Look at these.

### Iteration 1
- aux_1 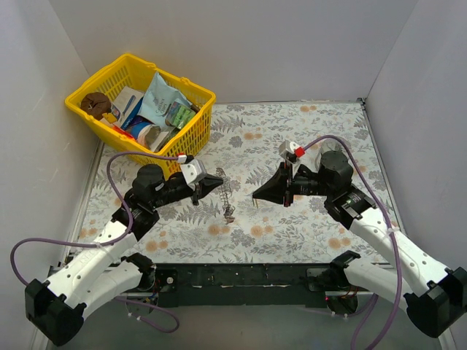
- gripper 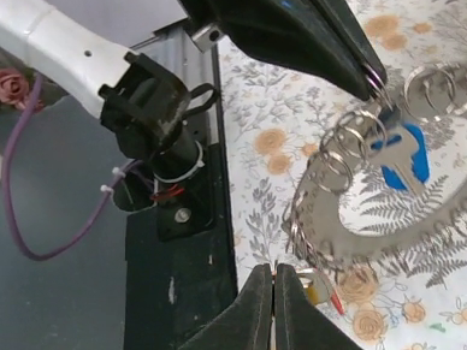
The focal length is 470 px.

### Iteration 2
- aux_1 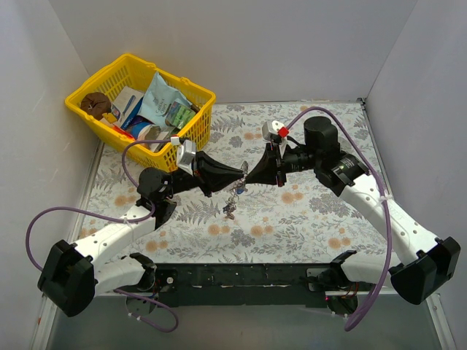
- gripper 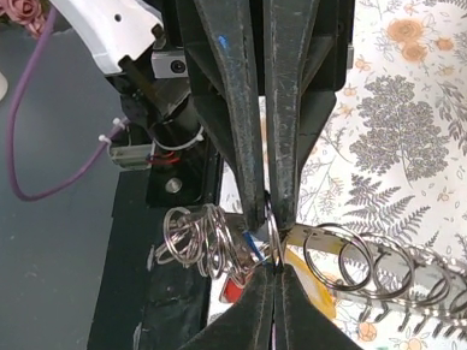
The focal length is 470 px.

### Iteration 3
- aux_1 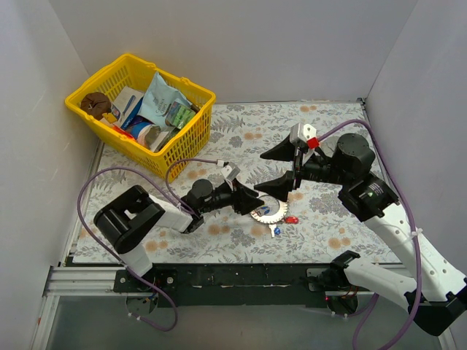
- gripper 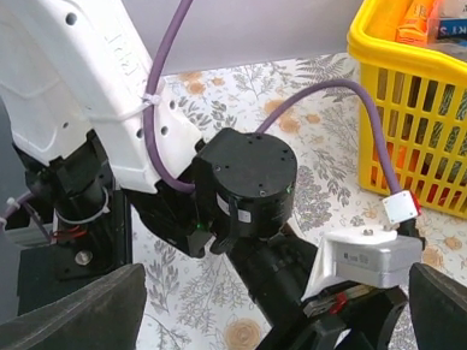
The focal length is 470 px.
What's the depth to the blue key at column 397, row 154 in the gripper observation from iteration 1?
approximately 0.208 m
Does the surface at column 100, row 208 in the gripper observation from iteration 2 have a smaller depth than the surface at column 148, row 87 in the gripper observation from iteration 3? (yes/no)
no
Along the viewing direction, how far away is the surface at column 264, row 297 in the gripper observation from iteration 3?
approximately 0.337 m
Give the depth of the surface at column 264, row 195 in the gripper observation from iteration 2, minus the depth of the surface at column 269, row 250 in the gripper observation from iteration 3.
-0.217 m
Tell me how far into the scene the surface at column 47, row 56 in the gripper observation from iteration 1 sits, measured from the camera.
approximately 0.467 m
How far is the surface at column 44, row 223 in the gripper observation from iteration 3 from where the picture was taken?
approximately 0.607 m
